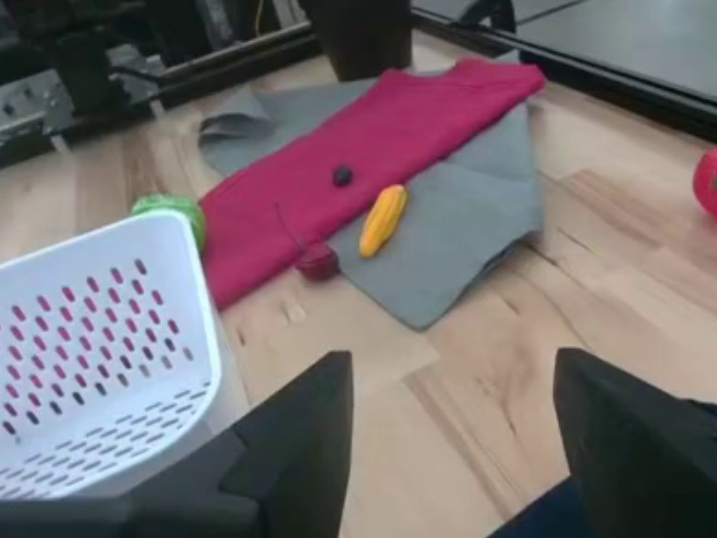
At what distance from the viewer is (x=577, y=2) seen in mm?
3362

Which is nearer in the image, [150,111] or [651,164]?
[651,164]

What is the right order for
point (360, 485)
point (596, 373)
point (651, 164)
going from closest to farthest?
1. point (596, 373)
2. point (360, 485)
3. point (651, 164)

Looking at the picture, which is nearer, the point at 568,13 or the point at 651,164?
the point at 651,164

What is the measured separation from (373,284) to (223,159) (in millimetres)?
241

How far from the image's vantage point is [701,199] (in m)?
0.30

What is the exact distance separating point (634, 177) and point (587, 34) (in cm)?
294.4

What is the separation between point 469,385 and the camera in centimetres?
26.2

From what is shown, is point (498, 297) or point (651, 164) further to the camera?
point (651, 164)

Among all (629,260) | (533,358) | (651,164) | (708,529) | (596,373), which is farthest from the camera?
(651,164)

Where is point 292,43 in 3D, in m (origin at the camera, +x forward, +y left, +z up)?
(0.716, 0.077, 0.268)

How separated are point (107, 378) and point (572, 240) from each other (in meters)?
0.25

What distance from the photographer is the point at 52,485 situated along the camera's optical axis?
267 mm

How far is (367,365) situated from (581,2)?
3.66 metres

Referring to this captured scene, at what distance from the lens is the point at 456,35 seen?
24.46 inches

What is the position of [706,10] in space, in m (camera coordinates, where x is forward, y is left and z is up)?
(2.804, -1.706, 1.268)

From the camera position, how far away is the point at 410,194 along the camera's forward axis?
391mm

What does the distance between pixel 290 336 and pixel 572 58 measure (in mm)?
335

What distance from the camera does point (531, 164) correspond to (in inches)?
14.58

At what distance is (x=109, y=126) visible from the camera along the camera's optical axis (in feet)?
2.21

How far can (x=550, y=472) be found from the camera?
0.22m

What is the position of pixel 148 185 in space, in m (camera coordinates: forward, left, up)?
(0.524, 0.178, 0.072)

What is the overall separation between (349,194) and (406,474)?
8.43 inches
